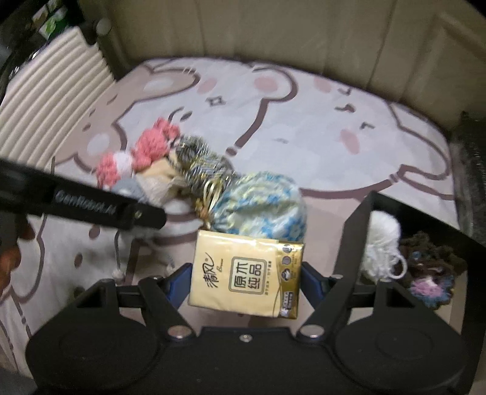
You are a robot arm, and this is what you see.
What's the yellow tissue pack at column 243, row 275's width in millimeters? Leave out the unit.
65
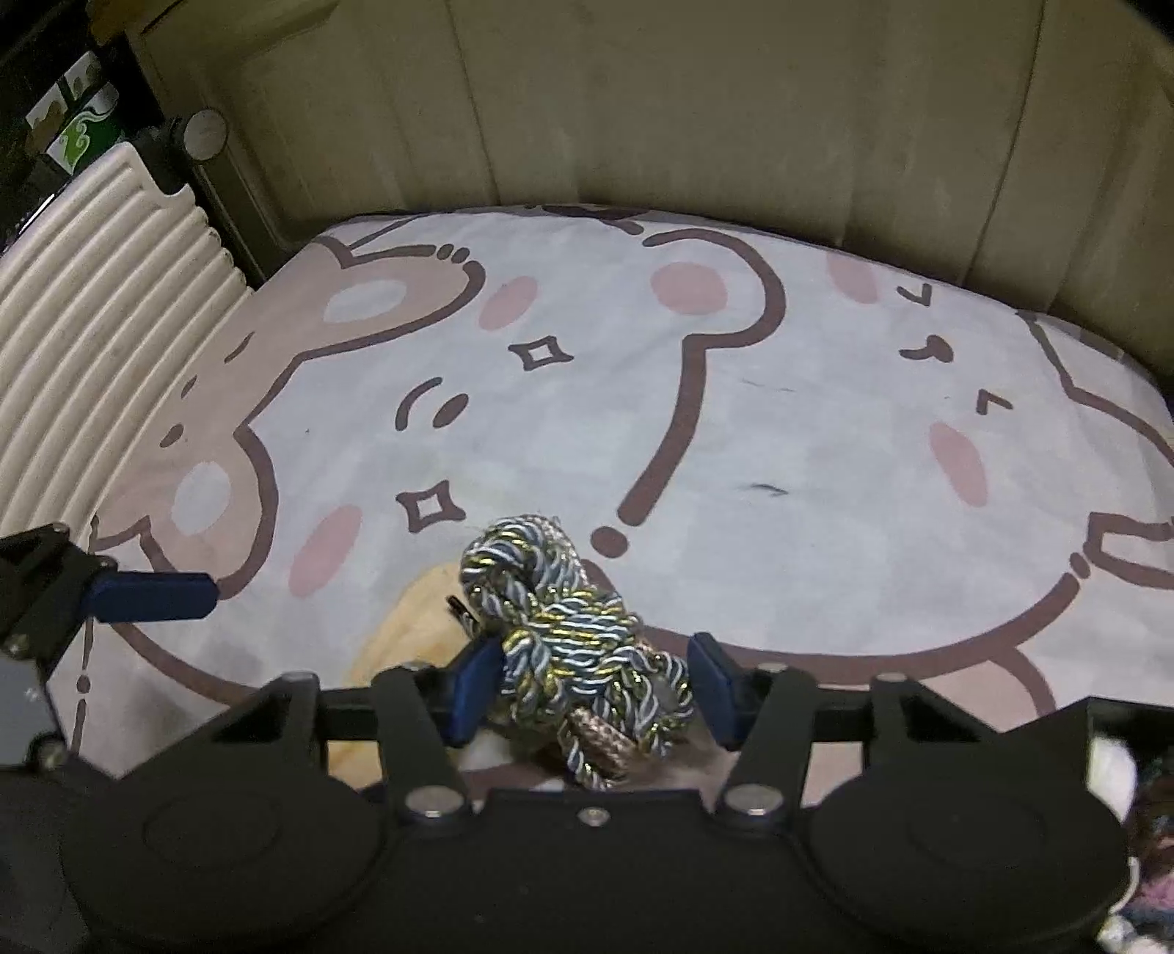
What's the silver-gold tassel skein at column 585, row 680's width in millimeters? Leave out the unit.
40
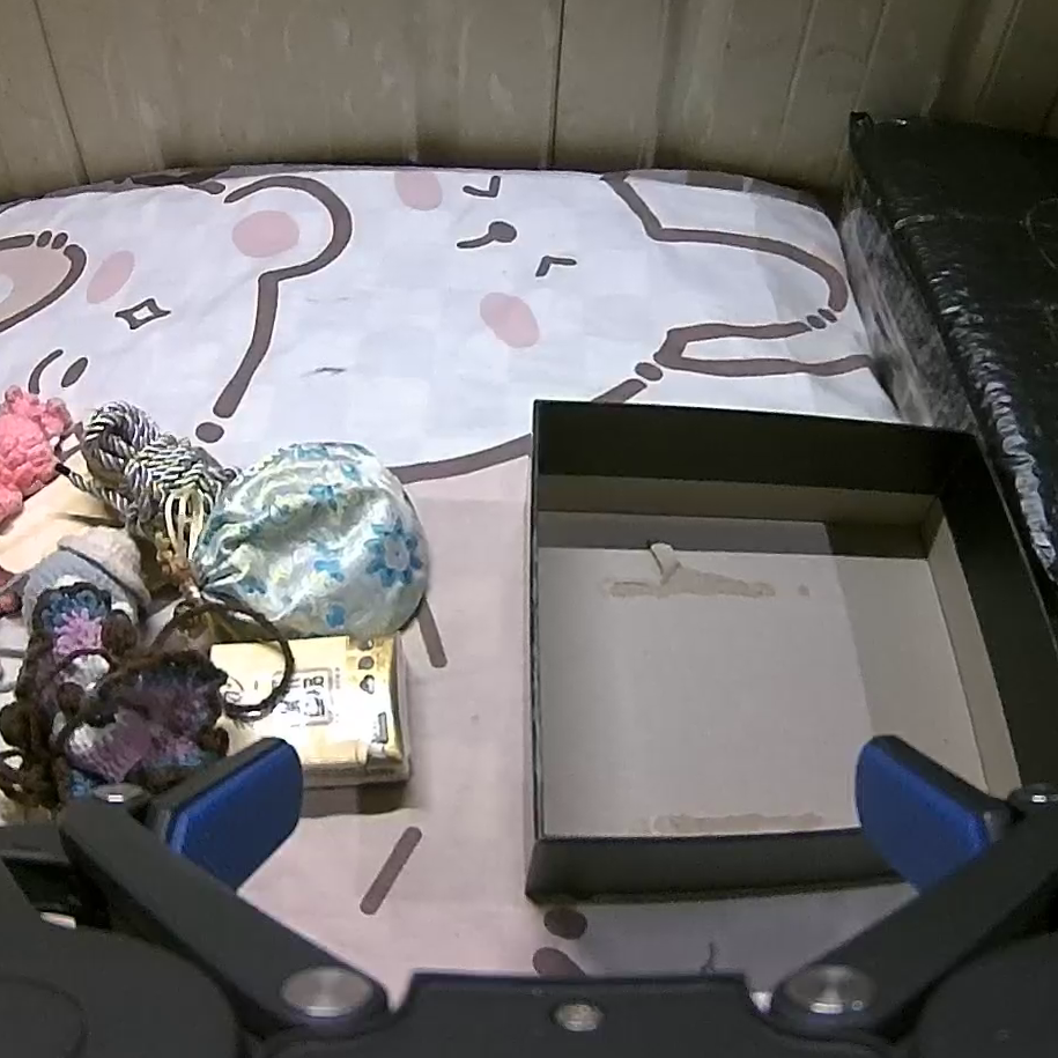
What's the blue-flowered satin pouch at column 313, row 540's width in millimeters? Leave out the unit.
94
